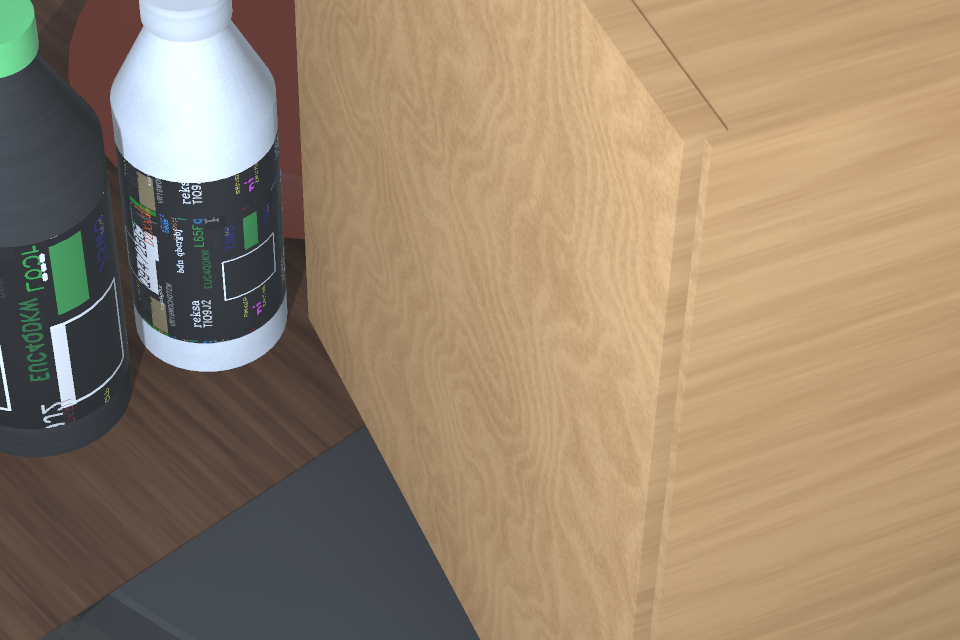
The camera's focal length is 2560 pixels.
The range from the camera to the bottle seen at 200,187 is 856 millimetres.
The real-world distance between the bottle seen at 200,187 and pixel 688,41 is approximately 306 millimetres.
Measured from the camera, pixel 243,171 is 859 millimetres away.
